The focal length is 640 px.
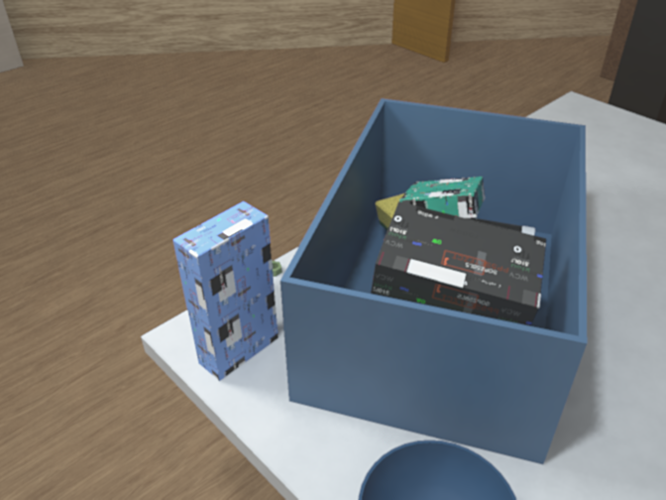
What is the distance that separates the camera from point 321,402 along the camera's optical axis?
65.5 cm

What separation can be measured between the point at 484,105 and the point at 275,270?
198.8 centimetres

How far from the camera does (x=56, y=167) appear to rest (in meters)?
2.225

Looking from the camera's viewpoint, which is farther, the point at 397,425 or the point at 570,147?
the point at 570,147

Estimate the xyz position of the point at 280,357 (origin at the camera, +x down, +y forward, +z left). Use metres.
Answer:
(0.121, 0.718, 0.059)

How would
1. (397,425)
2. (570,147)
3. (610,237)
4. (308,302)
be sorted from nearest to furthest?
(308,302), (397,425), (570,147), (610,237)

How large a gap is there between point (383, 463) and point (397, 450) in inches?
0.71

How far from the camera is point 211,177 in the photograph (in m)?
2.171

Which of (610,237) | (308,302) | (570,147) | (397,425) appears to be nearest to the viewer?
(308,302)

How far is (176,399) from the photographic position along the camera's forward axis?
1444 mm

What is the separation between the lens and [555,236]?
83.1 cm

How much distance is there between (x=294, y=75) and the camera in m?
2.815

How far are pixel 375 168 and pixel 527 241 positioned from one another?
278 millimetres

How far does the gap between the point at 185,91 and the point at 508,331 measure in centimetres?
241.7

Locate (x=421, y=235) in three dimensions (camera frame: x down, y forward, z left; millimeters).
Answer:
(-14, 639, -89)

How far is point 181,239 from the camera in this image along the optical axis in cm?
60.0

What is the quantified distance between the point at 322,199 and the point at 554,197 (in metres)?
1.257

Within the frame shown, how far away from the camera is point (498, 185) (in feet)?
2.842

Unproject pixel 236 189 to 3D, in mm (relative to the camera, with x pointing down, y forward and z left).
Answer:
(-199, 2109, 320)

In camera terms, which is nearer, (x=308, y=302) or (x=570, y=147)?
(x=308, y=302)

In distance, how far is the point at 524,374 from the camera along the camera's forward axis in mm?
545

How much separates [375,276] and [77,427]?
103.6cm
